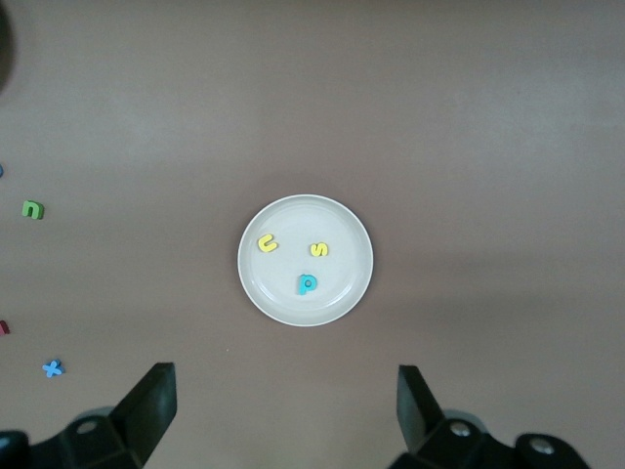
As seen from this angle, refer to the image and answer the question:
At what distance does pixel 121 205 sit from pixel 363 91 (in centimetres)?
39.5

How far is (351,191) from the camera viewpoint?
0.56m

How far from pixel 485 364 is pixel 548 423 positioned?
152 mm

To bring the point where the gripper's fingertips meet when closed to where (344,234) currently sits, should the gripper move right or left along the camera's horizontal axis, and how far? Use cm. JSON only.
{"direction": "right", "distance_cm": 5.4}

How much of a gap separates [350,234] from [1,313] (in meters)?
0.56

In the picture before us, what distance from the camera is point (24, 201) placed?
1.829 ft

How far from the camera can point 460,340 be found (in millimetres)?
596

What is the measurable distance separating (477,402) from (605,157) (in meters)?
0.43

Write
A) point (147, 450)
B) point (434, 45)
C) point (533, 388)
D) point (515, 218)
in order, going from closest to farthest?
point (147, 450)
point (434, 45)
point (515, 218)
point (533, 388)

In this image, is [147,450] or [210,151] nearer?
[147,450]

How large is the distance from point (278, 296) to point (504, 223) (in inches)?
14.18

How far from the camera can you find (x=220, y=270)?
1.896ft

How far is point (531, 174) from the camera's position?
1.839 feet

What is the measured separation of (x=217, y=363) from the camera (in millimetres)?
601

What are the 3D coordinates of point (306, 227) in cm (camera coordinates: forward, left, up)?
(56.2, 1.3, 1.3)

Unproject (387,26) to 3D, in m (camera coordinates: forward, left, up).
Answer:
(0.529, -0.102, 0.295)

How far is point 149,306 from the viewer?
0.59 m

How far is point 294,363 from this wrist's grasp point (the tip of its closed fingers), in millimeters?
460

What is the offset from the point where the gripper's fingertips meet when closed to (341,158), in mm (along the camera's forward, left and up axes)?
(390, -49, 173)

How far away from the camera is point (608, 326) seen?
594 mm

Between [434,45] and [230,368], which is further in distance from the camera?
[230,368]

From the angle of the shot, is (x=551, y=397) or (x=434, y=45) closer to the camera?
(x=434, y=45)

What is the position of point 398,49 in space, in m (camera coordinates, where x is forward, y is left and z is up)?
(0.533, -0.119, 0.265)

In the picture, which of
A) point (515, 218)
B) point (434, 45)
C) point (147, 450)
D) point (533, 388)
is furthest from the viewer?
point (533, 388)

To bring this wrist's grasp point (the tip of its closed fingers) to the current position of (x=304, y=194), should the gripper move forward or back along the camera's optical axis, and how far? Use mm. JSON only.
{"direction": "forward", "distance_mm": 397}

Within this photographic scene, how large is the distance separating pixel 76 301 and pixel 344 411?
1.505ft

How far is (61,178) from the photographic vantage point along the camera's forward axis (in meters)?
0.56
